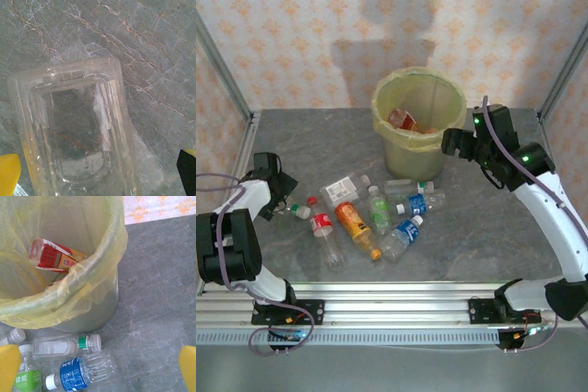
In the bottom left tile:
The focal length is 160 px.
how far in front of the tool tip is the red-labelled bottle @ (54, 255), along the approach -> 0.285 m
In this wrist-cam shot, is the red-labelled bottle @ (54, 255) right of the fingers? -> no
